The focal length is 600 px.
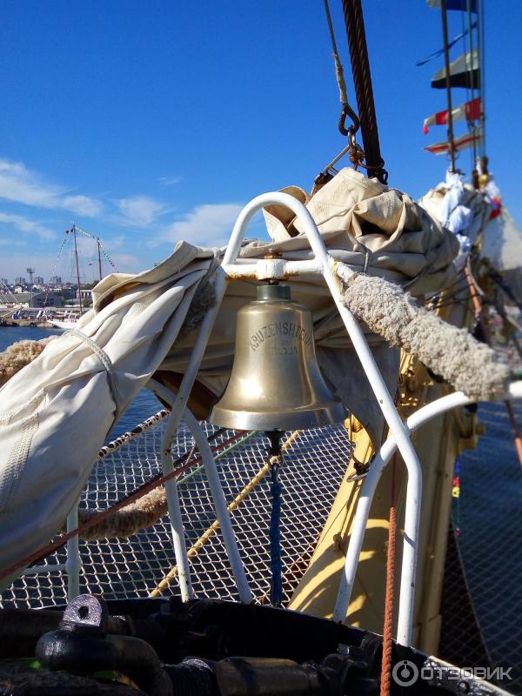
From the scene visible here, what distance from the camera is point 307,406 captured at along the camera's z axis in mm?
1677

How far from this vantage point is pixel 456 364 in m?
1.21

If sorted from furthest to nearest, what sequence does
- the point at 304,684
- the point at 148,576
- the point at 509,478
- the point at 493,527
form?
the point at 509,478 > the point at 493,527 > the point at 148,576 > the point at 304,684

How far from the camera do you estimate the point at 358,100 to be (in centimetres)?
280

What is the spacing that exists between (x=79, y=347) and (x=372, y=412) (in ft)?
3.34

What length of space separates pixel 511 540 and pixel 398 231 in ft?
22.9

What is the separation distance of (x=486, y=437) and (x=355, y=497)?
12.5 metres

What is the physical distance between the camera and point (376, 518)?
3072 millimetres

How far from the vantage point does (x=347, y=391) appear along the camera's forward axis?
2086mm

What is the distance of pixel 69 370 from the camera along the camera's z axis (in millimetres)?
1517

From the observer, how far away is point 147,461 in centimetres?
575

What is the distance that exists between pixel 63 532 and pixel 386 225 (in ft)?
8.24

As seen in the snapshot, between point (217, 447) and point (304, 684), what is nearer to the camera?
point (304, 684)

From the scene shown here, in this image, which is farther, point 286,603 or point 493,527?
point 493,527

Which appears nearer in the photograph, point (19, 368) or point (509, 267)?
point (19, 368)

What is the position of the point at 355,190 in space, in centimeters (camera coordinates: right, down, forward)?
(37, -62, 235)

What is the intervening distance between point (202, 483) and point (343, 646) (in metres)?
4.39

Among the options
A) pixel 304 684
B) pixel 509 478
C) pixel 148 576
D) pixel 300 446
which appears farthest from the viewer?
pixel 509 478

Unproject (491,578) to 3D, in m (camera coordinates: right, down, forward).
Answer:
(2.47, 2.47, 6.39)

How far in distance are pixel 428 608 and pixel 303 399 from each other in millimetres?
2335

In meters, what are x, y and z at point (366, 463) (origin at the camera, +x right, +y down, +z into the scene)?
(0.52, 0.57, 2.94)

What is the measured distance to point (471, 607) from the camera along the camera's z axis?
5719 millimetres

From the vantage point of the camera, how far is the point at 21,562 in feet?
4.29
